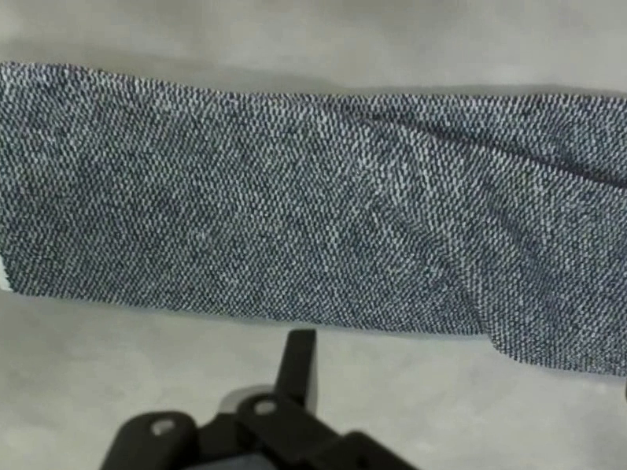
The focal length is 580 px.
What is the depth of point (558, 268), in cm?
32.3
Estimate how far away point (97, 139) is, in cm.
31.8
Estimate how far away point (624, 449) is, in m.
0.420
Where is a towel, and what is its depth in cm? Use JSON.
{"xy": [496, 217], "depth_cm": 30.2}
